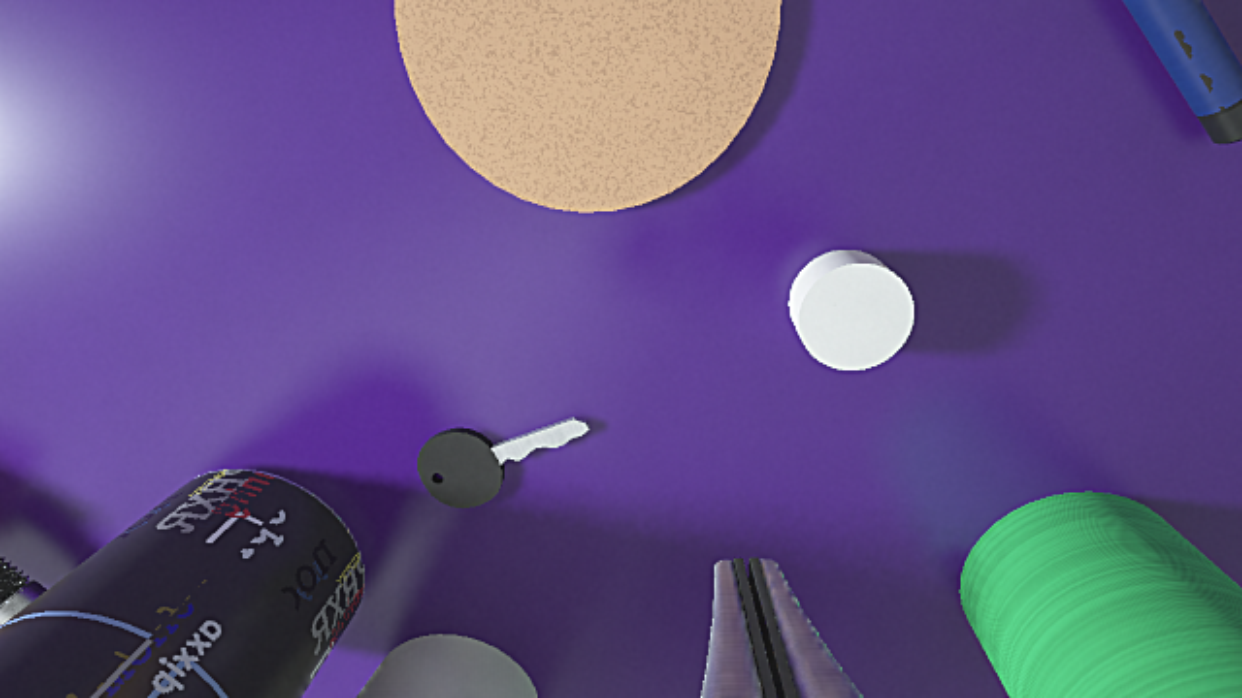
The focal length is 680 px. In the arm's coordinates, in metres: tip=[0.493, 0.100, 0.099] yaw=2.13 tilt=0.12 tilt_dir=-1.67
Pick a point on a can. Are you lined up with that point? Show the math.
Can: pixel (195, 600)
Where the gripper would land: (716, 347)
Gap right in the image ≈ -0.134 m
Gap up in the image ≈ -0.050 m
Image right, in the arm's axes = (cos(yaw), sin(yaw)) = (cos(2.13), sin(2.13)) = (-0.531, 0.848)
Image up, in the arm's axes = (-sin(yaw), cos(yaw)) = (-0.848, -0.531)
Move = gap right × image right + gap up × image up = -0.134 × (-0.531, 0.848) + (-0.050) × (-0.848, -0.531) = (0.114, -0.087) m
Goal = tip + move = (0.493, 0.100) + (0.114, -0.087) = (0.607, 0.013) m
Distance to move = √(0.114² + (-0.087)²) = 0.143 m
Lined up (within 0.02 m)? 0.143 ≥ 0.02, so no
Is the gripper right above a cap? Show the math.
Cap: pixel (850, 309)
Where the gripper would land: (716, 347)
Gap right in the image ≈ 0.033 m
Gap up in the image ≈ 0.017 m
Image right, in the arm's axes = (cos(yaw), sin(yaw)) = (cos(2.13), sin(2.13)) = (-0.531, 0.848)
Image up, in the arm's axes = (-sin(yaw), cos(yaw)) = (-0.848, -0.531)
Move = gap right × image right + gap up × image up = 0.033 × (-0.531, 0.848) + 0.017 × (-0.848, -0.531) = (-0.032, 0.019) m
Goal = tip + move = (0.493, 0.100) + (-0.032, 0.019) = (0.461, 0.119) m
Distance to move = √((-0.032)² + 0.019²) = 0.037 m
Lined up (within 0.02 m)? 0.037 ≥ 0.02, so no
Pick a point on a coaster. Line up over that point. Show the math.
Coaster: pixel (588, 90)
Where the gripper would land: (716, 347)
Gap right in the image ≈ -0.034 m
Gap up in the image ≈ 0.072 m
Image right, in the arm's axes = (cos(yaw), sin(yaw)) = (cos(2.13), sin(2.13)) = (-0.531, 0.848)
Image up, in the arm's axes = (-sin(yaw), cos(yaw)) = (-0.848, -0.531)
Move = gap right × image right + gap up × image up = -0.034 × (-0.531, 0.848) + 0.072 × (-0.848, -0.531) = (-0.043, -0.067) m
Goal = tip + move = (0.493, 0.100) + (-0.043, -0.067) = (0.450, 0.033) m
Distance to move = √((-0.043)² + (-0.067)²) = 0.080 m
Lined up to begin with (within 0.02 m)? 0.080 ≥ 0.02, so no
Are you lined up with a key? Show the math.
Key: pixel (482, 460)
Where the gripper would land: (716, 347)
Gap right in the image ≈ -0.073 m
Gap up in the image ≈ -0.038 m
Image right, in the arm's axes = (cos(yaw), sin(yaw)) = (cos(2.13), sin(2.13)) = (-0.531, 0.848)
Image up, in the arm's axes = (-sin(yaw), cos(yaw)) = (-0.848, -0.531)
Move = gap right × image right + gap up × image up = -0.073 × (-0.531, 0.848) + (-0.038) × (-0.848, -0.531) = (0.071, -0.042) m
Goal = tip + move = (0.493, 0.100) + (0.071, -0.042) = (0.564, 0.058) m
Distance to move = √(0.071² + (-0.042)²) = 0.082 m
Lined up (within 0.02 m)? 0.082 ≥ 0.02, so no
